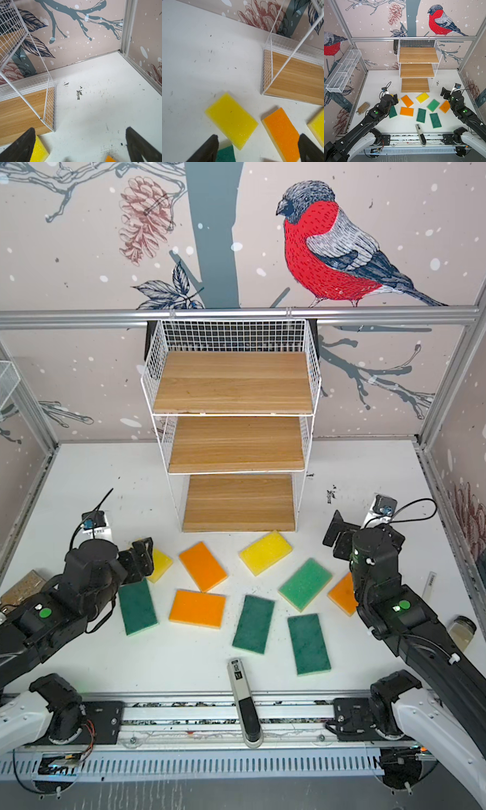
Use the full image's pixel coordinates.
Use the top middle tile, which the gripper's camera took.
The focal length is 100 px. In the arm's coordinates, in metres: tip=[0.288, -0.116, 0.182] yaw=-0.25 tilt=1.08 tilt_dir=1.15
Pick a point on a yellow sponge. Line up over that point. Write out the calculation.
Yellow sponge: at (231, 119)
Spot straight below the gripper: (234, 147)
Gap right in the picture ≈ -0.015 m
Gap up in the picture ≈ 0.052 m
Picture right, in the arm's axes = (cos(yaw), sin(yaw)) = (cos(-0.25), sin(-0.25)) = (0.969, -0.247)
Picture up, in the arm's axes = (-sin(yaw), cos(yaw)) = (0.247, 0.969)
Move = gap right × picture right + gap up × picture up = -0.015 × (0.969, -0.247) + 0.052 × (0.247, 0.969) = (-0.002, 0.054) m
Goal = tip + move = (0.288, -0.116) + (-0.002, 0.054) = (0.286, -0.062) m
Distance to move = √((-0.002)² + 0.054²) = 0.054 m
Lined up already (within 0.02 m)? 0.054 ≥ 0.02, so no
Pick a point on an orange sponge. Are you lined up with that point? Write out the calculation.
Orange sponge: at (282, 136)
Spot straight below the gripper: (234, 147)
Gap right in the picture ≈ 0.119 m
Gap up in the picture ≈ 0.023 m
Picture right, in the arm's axes = (cos(yaw), sin(yaw)) = (cos(-0.25), sin(-0.25)) = (0.969, -0.247)
Picture up, in the arm's axes = (-sin(yaw), cos(yaw)) = (0.247, 0.969)
Move = gap right × picture right + gap up × picture up = 0.119 × (0.969, -0.247) + 0.023 × (0.247, 0.969) = (0.121, -0.007) m
Goal = tip + move = (0.288, -0.116) + (0.121, -0.007) = (0.409, -0.123) m
Distance to move = √(0.121² + (-0.007)²) = 0.121 m
Lined up (within 0.02 m)? 0.121 ≥ 0.02, so no
